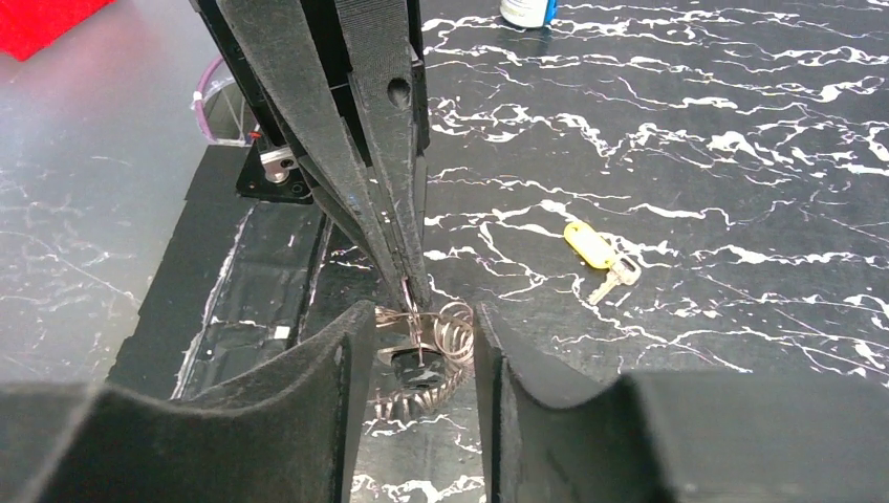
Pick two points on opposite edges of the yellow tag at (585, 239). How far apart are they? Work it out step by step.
Actual size ≈ 4.9 cm
Opposite edges: (569, 223), (611, 266)
Size in the image = √((611 − 569)² + (266 − 223)²) = 60 px
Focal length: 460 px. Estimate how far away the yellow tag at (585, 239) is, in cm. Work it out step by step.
Depth = focal length × actual size / size in the image = 460 × 4.9 / 60 = 37.6 cm
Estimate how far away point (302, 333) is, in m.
0.34
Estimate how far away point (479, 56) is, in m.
0.49
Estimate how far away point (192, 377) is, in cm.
31.8
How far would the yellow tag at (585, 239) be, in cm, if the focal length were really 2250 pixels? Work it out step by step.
Depth = focal length × actual size / size in the image = 2250 × 4.9 / 60 = 183.8 cm
